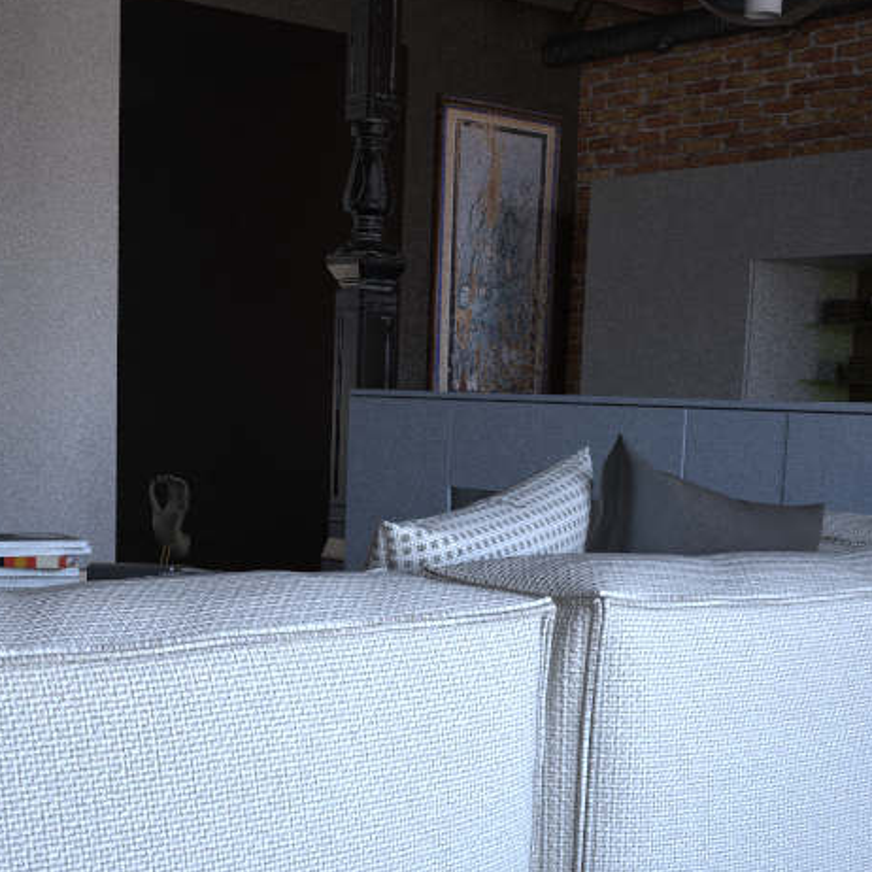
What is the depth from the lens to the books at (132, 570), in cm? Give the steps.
Opposite edges: (86, 572), (178, 572)
Physical size across the view ≈ 20.5 cm
Size in the image = 178 − 86 = 92 px
Focal length ≈ 1670 px
Distance from the camera = focal length × physical size ÷ size in the image = 1670 × 20.5 ÷ 92 = 372.1 cm
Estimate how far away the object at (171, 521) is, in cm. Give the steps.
Opposite edges: (171, 474), (173, 569)
Physical size across the view ≈ 21.6 cm
Size in the image = √((173 − 171)² + (569 − 474)²) = 95 px
Distance from the camera = focal length × physical size ÷ size in the image = 1670 × 21.6 ÷ 95 = 379.7 cm
